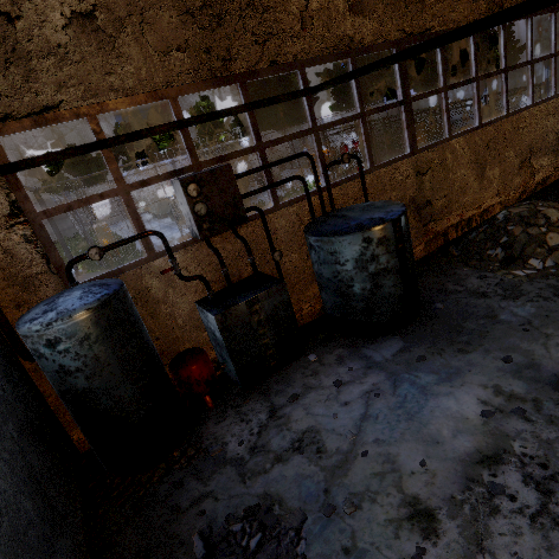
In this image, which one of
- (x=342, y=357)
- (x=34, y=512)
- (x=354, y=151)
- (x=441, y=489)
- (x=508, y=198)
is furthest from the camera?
(x=354, y=151)

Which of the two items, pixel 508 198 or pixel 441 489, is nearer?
pixel 441 489

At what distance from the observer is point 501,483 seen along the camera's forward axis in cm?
403

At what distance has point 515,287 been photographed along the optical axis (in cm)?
743

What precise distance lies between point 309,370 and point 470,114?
17.7 meters

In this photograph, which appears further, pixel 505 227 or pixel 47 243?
pixel 505 227

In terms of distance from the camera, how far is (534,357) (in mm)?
5576

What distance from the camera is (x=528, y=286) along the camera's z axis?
734 cm

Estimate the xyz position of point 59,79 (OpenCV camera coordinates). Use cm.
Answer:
(-307, -280, 547)

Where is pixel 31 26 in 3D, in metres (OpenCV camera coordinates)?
(-3.29, -3.36, 5.21)

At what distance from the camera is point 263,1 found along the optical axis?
6.66 m

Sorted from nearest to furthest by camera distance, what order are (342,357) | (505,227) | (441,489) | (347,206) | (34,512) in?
(34,512), (441,489), (342,357), (347,206), (505,227)

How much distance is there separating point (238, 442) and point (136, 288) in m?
3.04

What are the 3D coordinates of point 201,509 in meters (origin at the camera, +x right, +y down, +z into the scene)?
(-0.98, 2.94, 4.83)

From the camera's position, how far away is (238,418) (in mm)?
6232

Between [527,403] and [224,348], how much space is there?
180 inches

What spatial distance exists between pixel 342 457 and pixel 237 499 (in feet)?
4.77

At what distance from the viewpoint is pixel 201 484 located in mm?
5211

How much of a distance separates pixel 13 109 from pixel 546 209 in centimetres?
1034

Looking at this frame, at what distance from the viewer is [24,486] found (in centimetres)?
386

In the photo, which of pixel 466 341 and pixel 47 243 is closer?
pixel 47 243

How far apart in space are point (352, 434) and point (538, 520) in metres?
2.23

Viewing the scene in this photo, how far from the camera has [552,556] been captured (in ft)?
10.9
